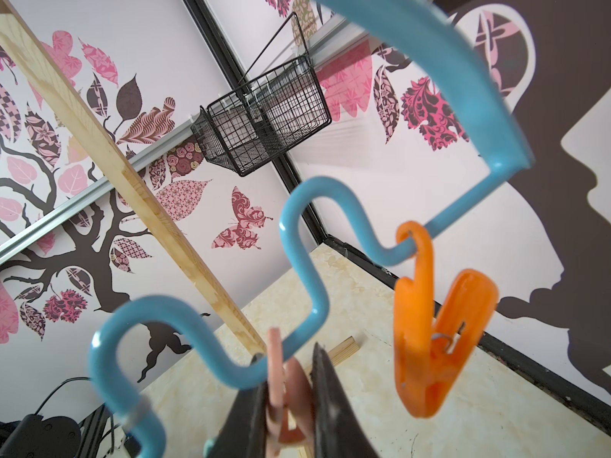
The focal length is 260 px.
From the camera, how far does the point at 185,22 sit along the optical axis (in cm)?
56.1

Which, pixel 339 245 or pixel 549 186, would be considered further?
pixel 339 245

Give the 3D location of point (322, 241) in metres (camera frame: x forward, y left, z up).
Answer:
(0.814, -0.049, -0.033)

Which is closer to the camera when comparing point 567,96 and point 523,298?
point 567,96

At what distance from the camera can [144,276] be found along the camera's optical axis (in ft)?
2.145

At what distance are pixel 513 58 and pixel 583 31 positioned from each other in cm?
3.8

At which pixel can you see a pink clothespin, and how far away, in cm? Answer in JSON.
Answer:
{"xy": [289, 396], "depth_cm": 8.3}

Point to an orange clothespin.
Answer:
[434,336]

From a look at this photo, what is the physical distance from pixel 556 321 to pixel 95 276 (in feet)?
2.801

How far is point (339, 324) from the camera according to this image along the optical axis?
51.6 cm

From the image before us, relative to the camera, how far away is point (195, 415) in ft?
1.681

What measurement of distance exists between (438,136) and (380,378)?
33.0 cm

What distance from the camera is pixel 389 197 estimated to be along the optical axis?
43.7cm

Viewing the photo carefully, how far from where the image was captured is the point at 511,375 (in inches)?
13.39

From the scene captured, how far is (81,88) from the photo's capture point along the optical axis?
0.510 m

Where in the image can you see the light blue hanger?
(291, 233)

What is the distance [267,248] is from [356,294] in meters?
0.322

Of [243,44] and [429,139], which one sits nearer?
[429,139]

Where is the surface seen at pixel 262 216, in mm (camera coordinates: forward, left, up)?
(749, 128, 36)

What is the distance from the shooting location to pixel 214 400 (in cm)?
51.8
